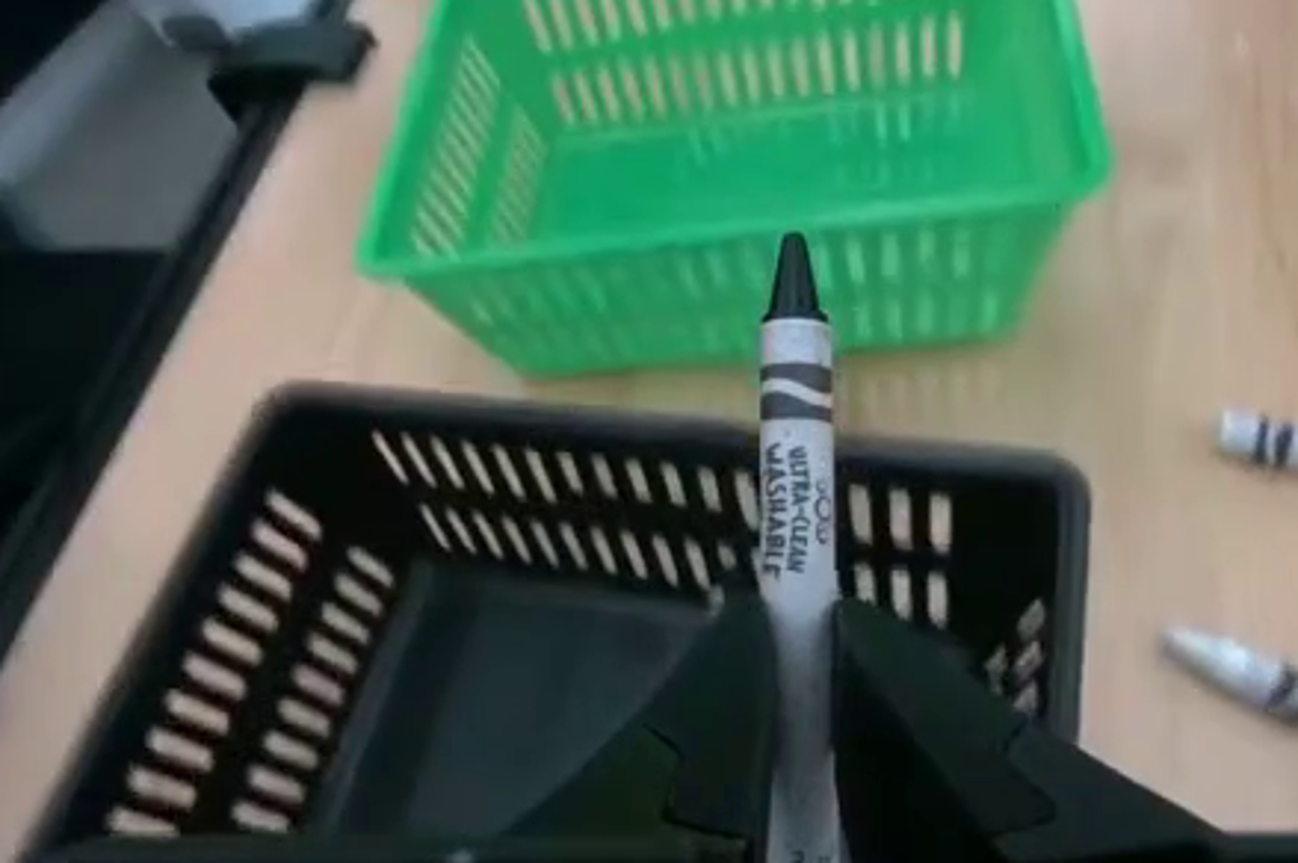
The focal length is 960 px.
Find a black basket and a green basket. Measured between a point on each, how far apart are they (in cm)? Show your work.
Black basket: pixel (459, 565), depth ≈ 21.6 cm
Green basket: pixel (696, 93), depth ≈ 27.4 cm
Difference in the image plane ≈ 13.9 cm
Depth difference = 27.4 - 21.6 = 5.8 cm
Total distance = sqrt(difference in the image plane^2 + depth difference^2) = sqrt(13.9^2 + 5.8^2) = 15.1 cm
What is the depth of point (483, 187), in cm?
24.6
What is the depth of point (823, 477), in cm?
10.6
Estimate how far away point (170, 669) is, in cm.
16.9
